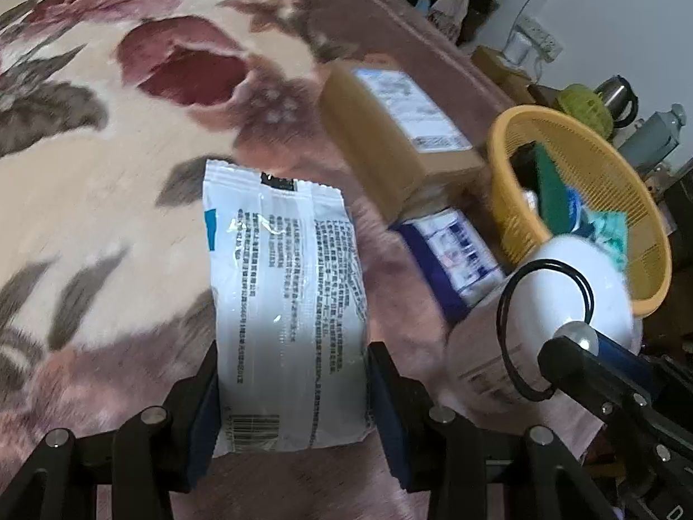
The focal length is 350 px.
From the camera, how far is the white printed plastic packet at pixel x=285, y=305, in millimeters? 101 mm.
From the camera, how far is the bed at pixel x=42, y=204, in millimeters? 263 mm.
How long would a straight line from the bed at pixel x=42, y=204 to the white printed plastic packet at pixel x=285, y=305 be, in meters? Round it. 0.31 m.
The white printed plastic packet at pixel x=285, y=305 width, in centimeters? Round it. 5 cm.
